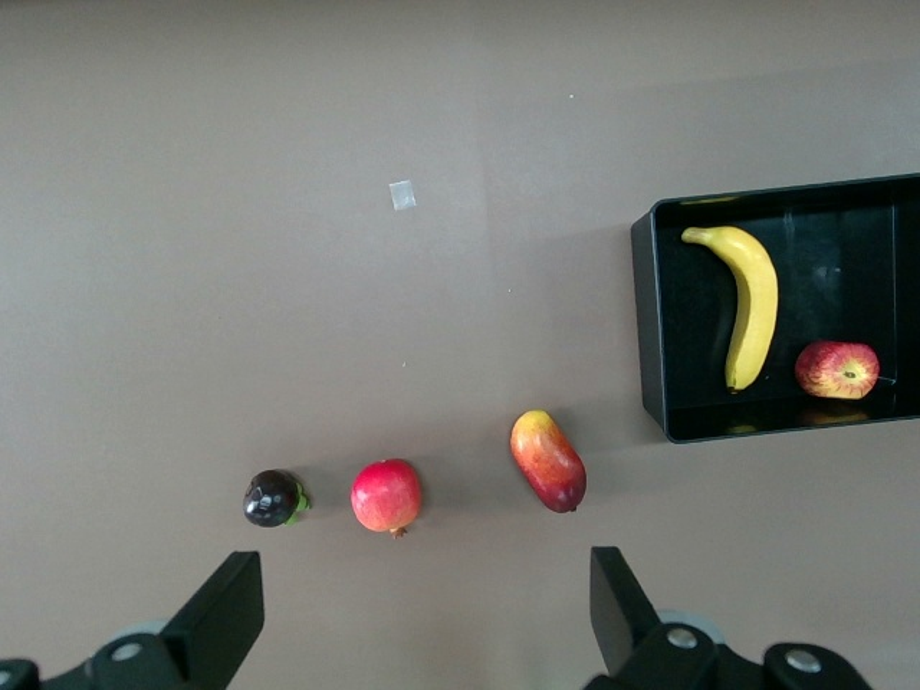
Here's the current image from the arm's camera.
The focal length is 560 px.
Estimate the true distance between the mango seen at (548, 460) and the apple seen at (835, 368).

31.8cm

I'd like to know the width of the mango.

6.4cm

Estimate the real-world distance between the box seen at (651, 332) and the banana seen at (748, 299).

12.7cm

